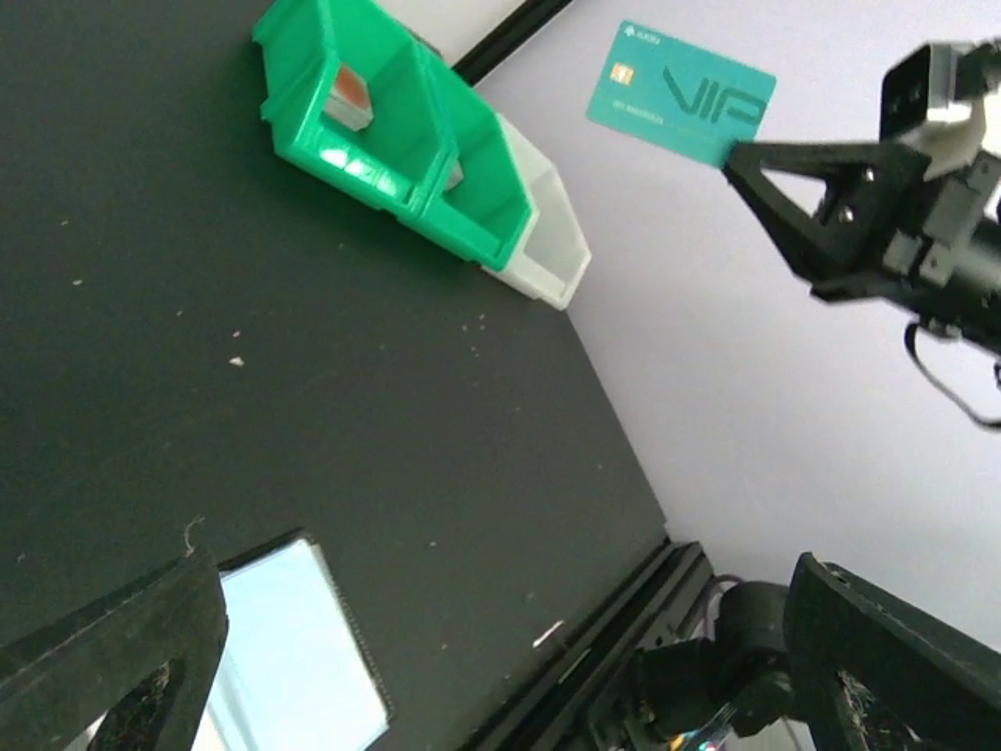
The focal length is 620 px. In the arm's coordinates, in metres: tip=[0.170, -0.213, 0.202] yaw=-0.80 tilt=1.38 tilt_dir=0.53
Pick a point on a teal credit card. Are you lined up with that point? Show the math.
Teal credit card: at (676, 94)
Where the gripper would land if lowered vertically: below the image
Gap right in the image ~ 0.065 m
Gap up in the image ~ 0.274 m
Image right, in the arm's axes = (cos(yaw), sin(yaw)) = (cos(-0.80), sin(-0.80)) = (0.697, -0.717)
Image up, in the arm's axes = (-sin(yaw), cos(yaw)) = (0.717, 0.697)
Move = gap right * image right + gap up * image up = 0.065 * (0.697, -0.717) + 0.274 * (0.717, 0.697) = (0.242, 0.144) m
Goal = tip + move = (0.170, -0.213) + (0.242, 0.144) = (0.412, -0.069) m
Distance to move = sqrt(0.242**2 + 0.144**2) = 0.282 m
Lined up (within 0.02 m)? 0.282 >= 0.02, so no
